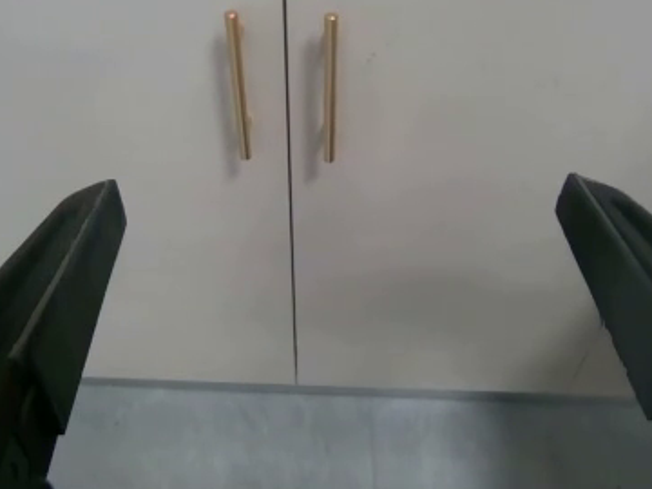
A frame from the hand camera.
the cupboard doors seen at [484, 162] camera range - 511 mm.
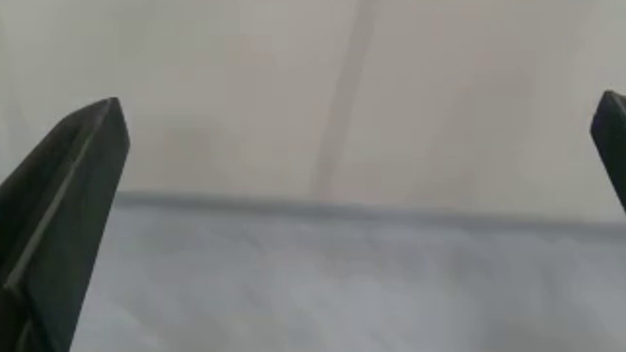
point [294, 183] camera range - 751 mm.
